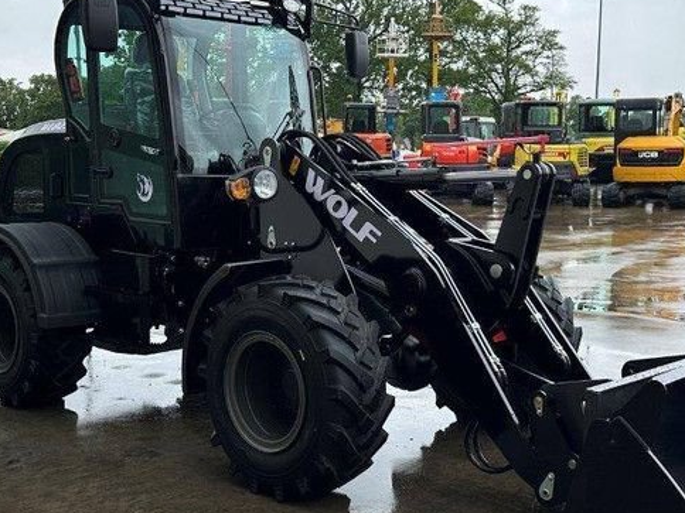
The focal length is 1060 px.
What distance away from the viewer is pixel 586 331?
9.49 metres

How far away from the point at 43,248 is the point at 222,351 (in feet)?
6.38

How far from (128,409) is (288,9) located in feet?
8.98

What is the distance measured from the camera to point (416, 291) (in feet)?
16.1

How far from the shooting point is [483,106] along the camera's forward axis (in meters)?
54.8

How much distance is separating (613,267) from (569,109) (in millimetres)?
20817

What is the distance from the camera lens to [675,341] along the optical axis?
909cm

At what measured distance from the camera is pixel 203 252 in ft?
19.9

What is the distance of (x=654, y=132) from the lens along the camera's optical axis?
26895 mm

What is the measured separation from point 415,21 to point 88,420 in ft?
150

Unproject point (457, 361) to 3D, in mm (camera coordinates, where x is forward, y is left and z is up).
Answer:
(4788, -523, -474)

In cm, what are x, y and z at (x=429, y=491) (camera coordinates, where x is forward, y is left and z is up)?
(524, -43, -117)

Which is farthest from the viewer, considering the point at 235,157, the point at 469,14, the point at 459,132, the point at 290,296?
the point at 469,14

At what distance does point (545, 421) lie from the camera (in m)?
4.25

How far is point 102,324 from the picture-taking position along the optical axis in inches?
261

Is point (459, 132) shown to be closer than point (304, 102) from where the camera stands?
No

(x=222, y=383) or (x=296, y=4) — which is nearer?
(x=222, y=383)

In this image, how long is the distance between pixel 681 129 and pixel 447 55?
23.1 m

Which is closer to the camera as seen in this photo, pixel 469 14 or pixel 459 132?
pixel 459 132

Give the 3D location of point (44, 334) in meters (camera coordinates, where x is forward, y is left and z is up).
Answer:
(6.55, 1.80, -0.47)

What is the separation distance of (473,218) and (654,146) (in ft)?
18.5

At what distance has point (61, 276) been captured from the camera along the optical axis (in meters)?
6.44

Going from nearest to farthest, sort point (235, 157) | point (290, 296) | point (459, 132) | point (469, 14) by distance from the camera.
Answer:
point (290, 296)
point (235, 157)
point (459, 132)
point (469, 14)
